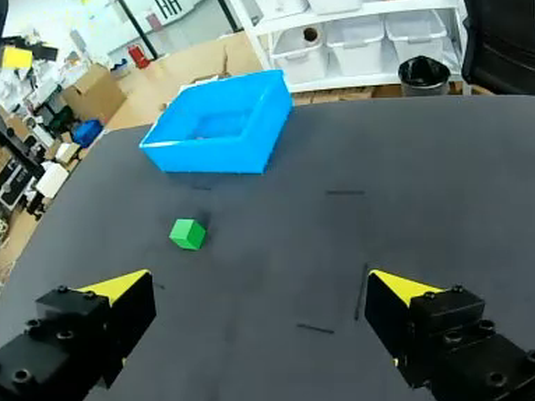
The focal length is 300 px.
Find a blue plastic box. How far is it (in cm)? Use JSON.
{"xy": [222, 125], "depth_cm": 54.7}
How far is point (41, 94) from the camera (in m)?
3.12
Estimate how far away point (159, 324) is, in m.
0.31
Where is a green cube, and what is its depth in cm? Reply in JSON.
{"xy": [187, 234], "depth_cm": 35.3}
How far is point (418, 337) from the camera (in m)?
0.07
